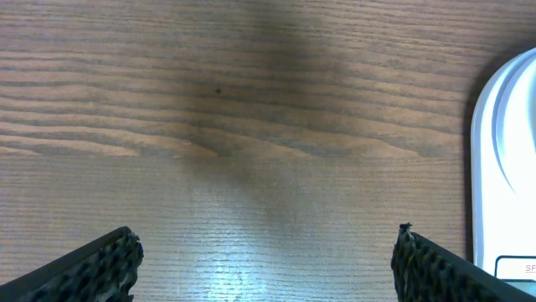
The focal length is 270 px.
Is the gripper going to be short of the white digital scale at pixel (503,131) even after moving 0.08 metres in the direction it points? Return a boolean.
true

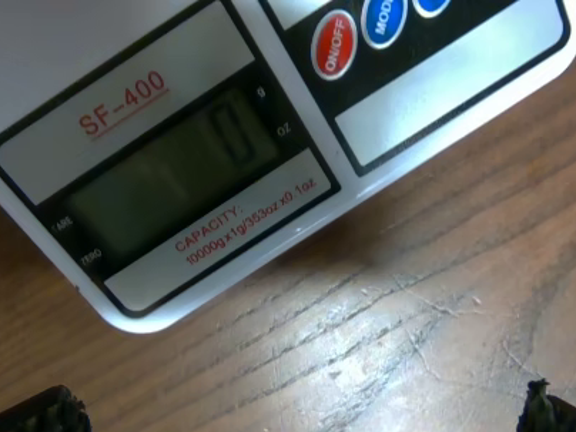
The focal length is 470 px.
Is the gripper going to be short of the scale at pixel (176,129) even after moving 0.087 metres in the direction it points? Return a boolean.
false

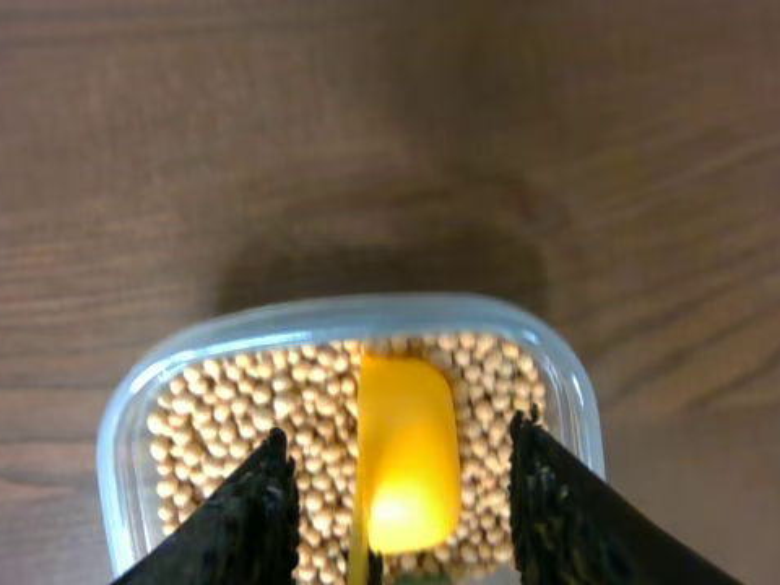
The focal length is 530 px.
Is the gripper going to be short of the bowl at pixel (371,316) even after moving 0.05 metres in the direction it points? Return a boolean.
true

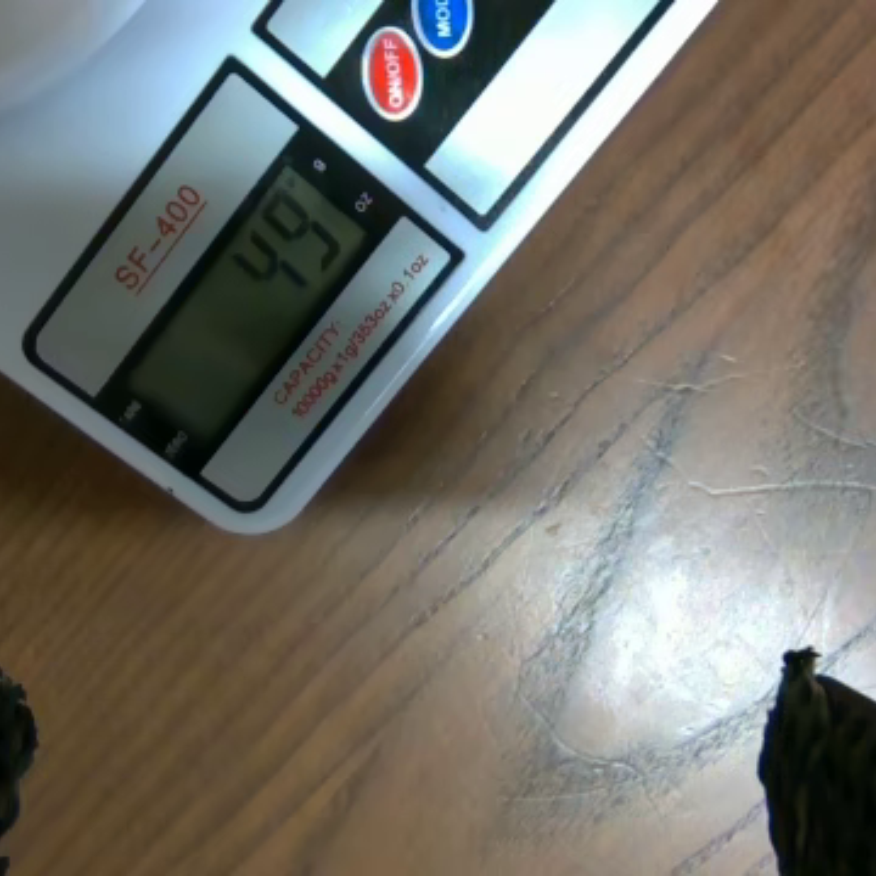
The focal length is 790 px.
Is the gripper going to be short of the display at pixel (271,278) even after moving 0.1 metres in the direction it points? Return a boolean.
false

